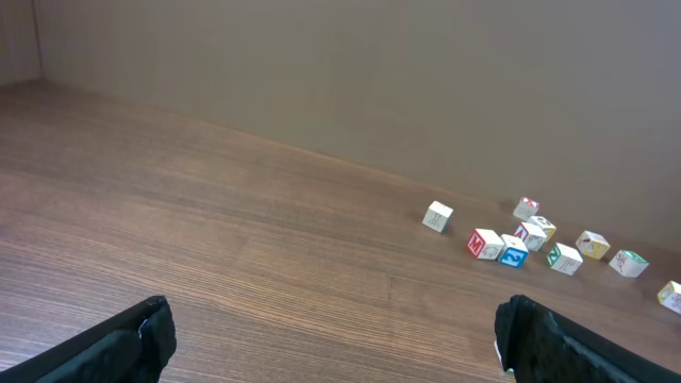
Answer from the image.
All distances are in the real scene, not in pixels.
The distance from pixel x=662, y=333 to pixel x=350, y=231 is 16 inches.
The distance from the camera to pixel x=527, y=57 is 21 inches.
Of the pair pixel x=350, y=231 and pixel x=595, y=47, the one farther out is pixel x=595, y=47.
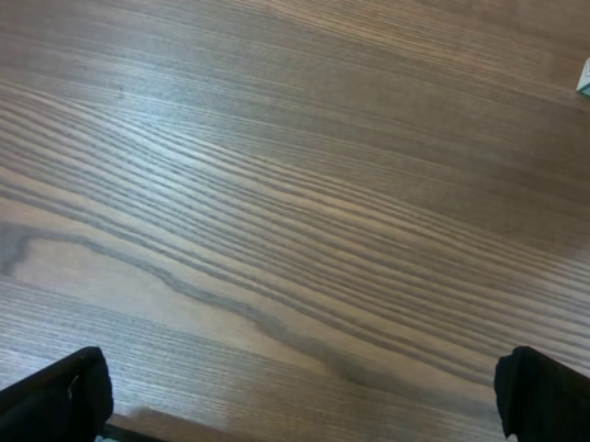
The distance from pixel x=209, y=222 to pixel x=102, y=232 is 3 inches.
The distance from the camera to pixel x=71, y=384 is 3 inches.
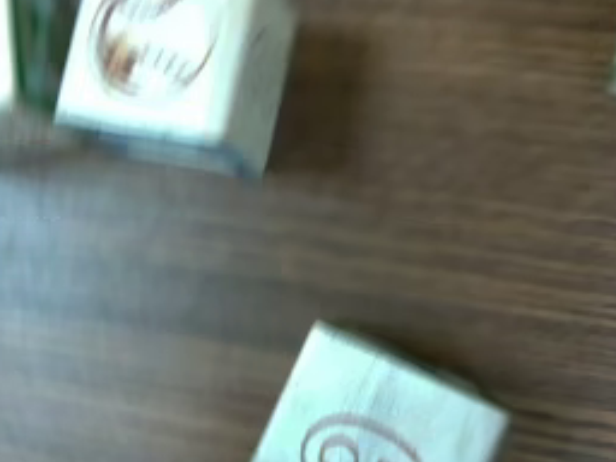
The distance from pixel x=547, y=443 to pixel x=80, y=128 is 4 inches.
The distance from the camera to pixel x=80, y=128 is 5 inches.
